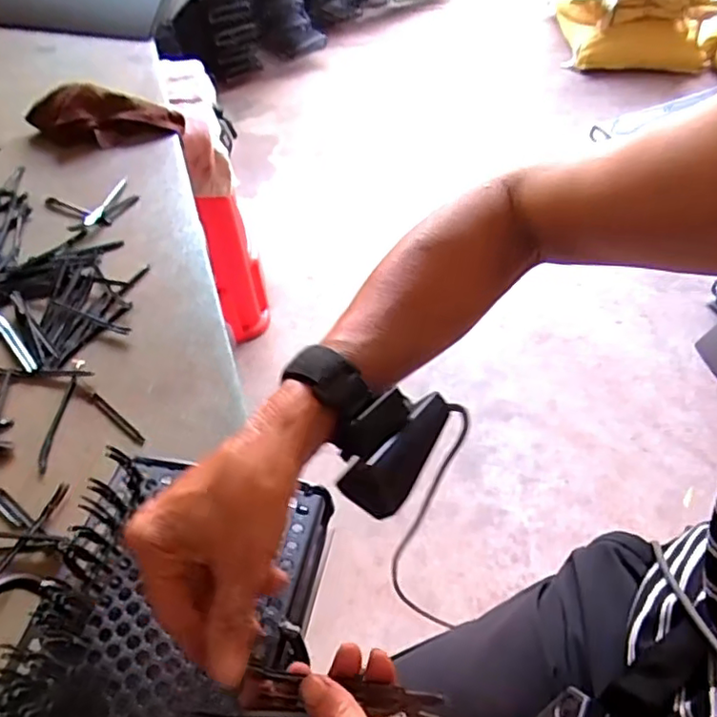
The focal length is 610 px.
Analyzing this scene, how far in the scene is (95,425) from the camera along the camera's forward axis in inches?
20.39

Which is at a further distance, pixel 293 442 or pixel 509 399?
pixel 509 399

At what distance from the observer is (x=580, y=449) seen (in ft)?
3.838

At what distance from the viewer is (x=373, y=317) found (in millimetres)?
328

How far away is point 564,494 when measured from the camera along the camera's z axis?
1.113m

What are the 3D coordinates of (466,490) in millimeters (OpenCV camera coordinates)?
(194, 236, 1087)

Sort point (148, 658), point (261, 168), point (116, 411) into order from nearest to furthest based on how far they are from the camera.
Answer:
point (148, 658) → point (116, 411) → point (261, 168)

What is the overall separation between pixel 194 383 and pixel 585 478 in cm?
84.0

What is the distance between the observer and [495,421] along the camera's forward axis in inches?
48.03

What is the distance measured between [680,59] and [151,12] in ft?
6.066

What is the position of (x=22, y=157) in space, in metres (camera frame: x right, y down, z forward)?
(-0.413, -0.247, 0.746)

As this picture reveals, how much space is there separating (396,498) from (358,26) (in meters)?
2.056

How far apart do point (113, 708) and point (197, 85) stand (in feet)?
3.252

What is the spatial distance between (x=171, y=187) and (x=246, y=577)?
564mm

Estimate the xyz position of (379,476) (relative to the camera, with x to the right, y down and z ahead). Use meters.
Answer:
(0.010, 0.057, 0.293)

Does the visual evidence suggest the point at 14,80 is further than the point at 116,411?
Yes

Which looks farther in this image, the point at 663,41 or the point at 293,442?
the point at 663,41

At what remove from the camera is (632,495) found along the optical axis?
3.671 feet

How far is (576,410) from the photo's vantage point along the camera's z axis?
3.994ft

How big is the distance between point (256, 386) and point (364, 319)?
965mm

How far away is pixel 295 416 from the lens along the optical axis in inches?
11.65

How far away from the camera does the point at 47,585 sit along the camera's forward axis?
0.357 meters

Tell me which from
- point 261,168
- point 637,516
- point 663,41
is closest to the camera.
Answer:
point 637,516
